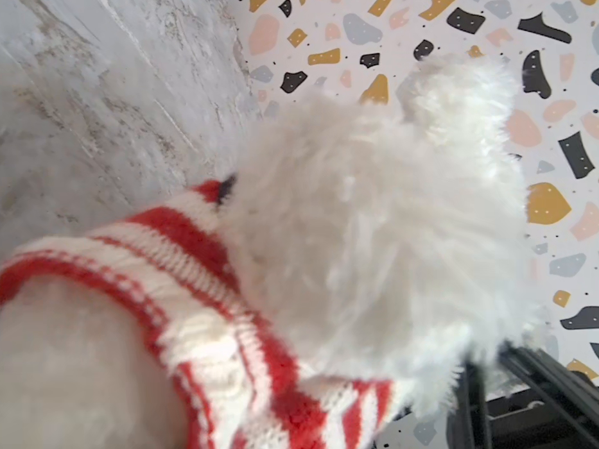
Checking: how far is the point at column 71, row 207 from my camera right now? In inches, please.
9.2
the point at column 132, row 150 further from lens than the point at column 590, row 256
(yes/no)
no
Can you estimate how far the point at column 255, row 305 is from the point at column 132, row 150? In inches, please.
9.9
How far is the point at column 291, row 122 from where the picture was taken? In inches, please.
4.1
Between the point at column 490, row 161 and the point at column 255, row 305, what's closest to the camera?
point at column 255, row 305
